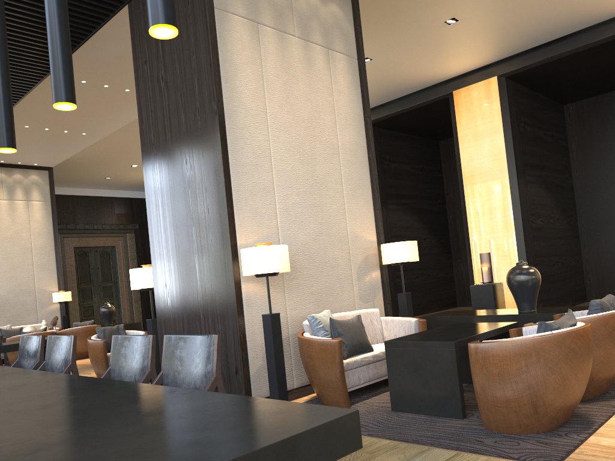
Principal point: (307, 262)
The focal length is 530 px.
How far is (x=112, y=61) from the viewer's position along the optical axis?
7.06 meters

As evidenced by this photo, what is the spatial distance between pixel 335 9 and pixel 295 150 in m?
1.80

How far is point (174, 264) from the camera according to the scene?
489cm

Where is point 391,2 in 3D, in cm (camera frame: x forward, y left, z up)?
(667, -106, 326)

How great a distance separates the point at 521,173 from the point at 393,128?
3302 mm

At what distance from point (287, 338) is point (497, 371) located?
2.06 meters

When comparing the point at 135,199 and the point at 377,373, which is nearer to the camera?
the point at 377,373

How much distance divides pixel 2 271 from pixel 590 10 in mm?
11649

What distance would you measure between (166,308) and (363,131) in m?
2.79

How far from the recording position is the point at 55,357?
3.70 metres

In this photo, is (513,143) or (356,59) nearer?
(356,59)

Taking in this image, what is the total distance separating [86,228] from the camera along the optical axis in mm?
15488

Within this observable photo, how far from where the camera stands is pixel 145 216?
17015 mm

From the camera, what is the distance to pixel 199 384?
2461mm

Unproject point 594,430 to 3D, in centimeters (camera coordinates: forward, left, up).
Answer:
(304, -164, -97)

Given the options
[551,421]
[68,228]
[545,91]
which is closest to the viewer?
[551,421]

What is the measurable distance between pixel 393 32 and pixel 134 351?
6286 millimetres

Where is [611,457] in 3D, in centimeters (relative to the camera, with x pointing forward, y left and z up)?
(263, -151, -97)

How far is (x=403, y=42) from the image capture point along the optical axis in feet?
25.9

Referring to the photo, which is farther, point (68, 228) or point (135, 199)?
point (135, 199)

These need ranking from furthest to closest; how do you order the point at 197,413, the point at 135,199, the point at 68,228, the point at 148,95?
the point at 135,199 → the point at 68,228 → the point at 148,95 → the point at 197,413

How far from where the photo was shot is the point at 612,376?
370 centimetres

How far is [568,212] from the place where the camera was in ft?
35.0
